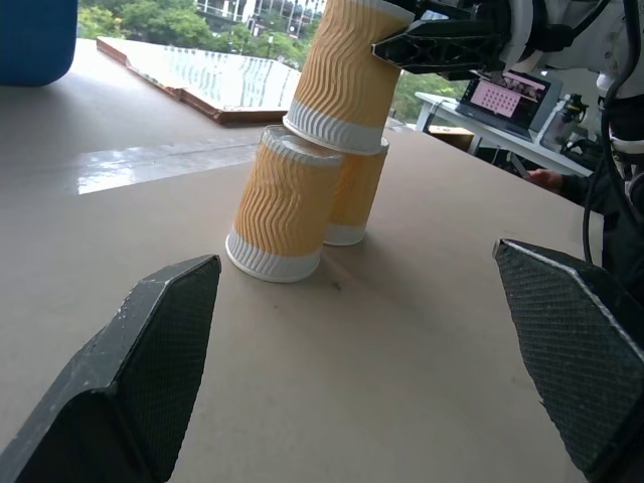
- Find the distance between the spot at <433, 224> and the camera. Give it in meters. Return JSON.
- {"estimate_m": 0.415}
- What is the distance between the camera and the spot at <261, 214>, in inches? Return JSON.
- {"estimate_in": 9.5}
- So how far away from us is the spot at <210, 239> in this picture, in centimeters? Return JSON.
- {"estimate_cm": 27.6}
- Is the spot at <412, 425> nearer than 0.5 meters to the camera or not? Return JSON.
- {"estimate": true}
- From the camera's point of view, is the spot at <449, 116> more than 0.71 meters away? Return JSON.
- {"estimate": true}
